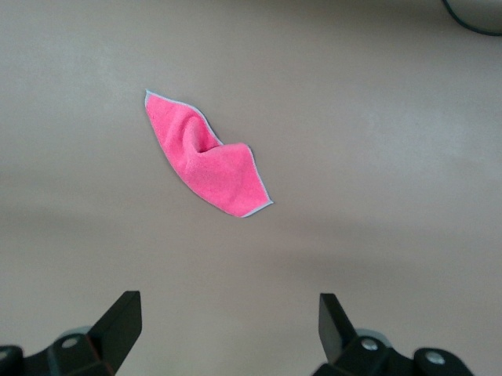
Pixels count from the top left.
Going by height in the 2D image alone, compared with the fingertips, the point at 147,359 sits lower.
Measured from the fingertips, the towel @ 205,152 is 40 cm away.
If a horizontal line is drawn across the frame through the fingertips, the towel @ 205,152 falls above it.
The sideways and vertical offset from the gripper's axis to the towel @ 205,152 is 7 cm left and 8 cm up.
